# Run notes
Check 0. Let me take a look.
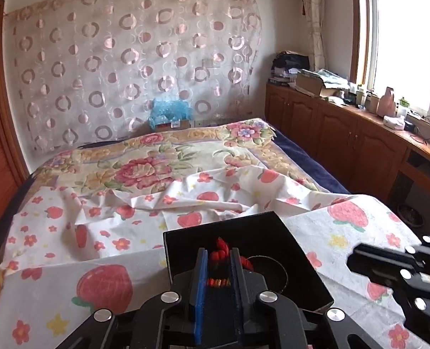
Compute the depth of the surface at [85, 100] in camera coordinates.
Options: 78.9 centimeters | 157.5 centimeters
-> 157.5 centimeters
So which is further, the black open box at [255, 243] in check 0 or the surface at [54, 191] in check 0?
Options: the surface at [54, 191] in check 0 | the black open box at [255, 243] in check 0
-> the surface at [54, 191] in check 0
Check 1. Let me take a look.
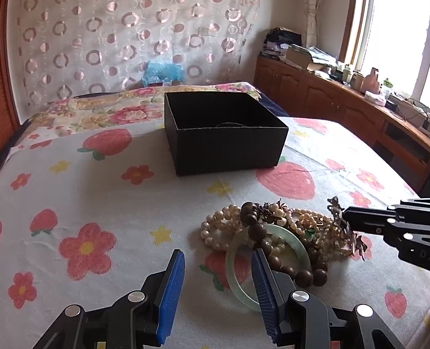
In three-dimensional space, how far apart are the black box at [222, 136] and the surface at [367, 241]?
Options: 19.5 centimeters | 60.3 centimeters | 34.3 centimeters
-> 19.5 centimeters
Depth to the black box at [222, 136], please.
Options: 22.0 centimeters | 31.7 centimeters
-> 22.0 centimeters
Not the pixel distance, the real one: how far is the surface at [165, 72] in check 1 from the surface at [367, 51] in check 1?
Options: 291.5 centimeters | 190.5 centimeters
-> 190.5 centimeters
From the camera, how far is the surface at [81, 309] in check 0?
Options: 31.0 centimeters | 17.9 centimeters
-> 17.9 centimeters
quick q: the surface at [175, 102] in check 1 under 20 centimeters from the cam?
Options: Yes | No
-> No
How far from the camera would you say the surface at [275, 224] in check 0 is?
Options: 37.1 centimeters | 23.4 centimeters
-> 23.4 centimeters
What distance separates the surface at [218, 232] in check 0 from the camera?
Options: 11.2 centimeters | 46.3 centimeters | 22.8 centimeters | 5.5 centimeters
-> 22.8 centimeters
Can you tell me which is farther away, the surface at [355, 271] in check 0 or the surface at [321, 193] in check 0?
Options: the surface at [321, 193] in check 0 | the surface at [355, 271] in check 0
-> the surface at [321, 193] in check 0
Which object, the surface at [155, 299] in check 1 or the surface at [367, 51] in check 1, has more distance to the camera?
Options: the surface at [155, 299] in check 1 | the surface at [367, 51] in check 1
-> the surface at [367, 51] in check 1
